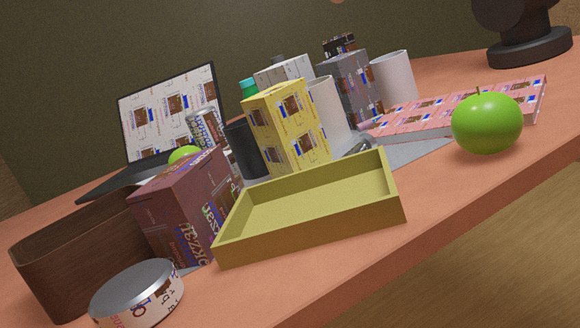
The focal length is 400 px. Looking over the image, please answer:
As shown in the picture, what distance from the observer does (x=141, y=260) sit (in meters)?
0.472

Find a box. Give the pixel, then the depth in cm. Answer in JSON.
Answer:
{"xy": [287, 128], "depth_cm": 54.9}

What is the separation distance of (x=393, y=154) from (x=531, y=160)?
0.566 ft

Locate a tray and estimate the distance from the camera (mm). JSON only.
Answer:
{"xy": [308, 201], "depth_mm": 484}

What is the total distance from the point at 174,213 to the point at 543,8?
0.689m

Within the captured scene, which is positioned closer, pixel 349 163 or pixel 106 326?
pixel 106 326

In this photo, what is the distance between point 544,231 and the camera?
4.828 ft

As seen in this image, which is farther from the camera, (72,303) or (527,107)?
(527,107)

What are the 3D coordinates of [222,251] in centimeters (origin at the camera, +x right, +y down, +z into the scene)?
(-6.8, 8.8, 40.0)

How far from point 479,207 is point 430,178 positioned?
2.89 inches

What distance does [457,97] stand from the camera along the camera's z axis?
61.3 centimetres

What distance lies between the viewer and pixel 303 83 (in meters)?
0.565

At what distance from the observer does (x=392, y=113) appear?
660 millimetres

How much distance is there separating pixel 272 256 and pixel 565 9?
1.757 m

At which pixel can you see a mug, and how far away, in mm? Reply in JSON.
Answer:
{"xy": [394, 78], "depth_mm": 730}

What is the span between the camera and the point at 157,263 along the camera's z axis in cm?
40.3

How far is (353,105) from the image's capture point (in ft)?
2.238

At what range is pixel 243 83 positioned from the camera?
0.796m

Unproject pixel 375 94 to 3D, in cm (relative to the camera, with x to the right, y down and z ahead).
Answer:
(15.0, -12.2, 69.8)

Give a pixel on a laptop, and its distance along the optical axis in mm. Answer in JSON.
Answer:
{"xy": [159, 124], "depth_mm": 1184}

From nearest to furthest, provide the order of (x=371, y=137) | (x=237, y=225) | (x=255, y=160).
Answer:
(x=237, y=225)
(x=371, y=137)
(x=255, y=160)
